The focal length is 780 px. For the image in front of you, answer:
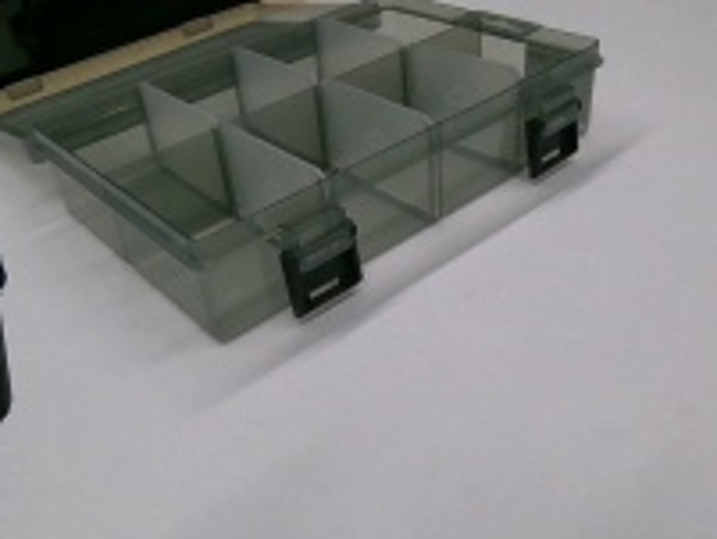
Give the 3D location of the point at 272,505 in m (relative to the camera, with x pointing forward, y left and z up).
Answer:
(0.197, 0.022, -0.060)

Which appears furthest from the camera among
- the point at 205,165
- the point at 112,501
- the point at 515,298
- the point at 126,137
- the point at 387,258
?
the point at 126,137

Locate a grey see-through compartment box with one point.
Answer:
[326, 151]

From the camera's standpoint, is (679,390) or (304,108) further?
(304,108)

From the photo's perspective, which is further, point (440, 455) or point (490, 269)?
point (490, 269)

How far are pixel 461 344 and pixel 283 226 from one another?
0.066m

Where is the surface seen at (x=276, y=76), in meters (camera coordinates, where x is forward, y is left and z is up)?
(0.333, 0.036, 0.083)

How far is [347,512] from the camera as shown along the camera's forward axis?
194 mm

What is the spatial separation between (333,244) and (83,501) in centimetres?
10.5

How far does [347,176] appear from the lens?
24.9 cm

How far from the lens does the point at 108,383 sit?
240 millimetres

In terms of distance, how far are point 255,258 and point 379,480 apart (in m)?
0.080

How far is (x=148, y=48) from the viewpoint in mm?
472

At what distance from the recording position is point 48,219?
0.327m

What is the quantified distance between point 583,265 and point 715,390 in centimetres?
6.5

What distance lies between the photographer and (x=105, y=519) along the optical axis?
198mm

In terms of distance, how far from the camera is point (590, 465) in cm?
20.0

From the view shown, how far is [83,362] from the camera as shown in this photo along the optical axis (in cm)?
24.9
